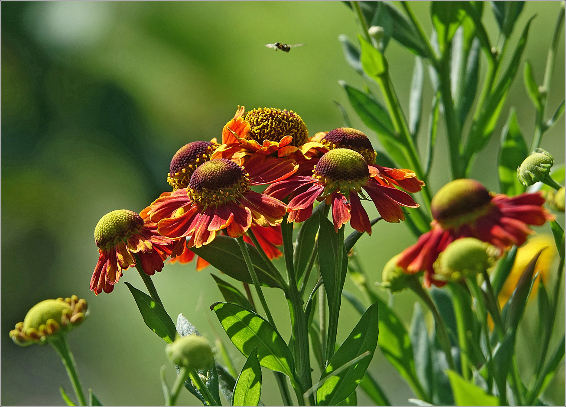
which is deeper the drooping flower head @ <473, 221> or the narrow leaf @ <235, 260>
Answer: the narrow leaf
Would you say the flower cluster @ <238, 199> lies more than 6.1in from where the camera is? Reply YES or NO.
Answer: YES
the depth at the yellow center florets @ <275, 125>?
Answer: 8.7in
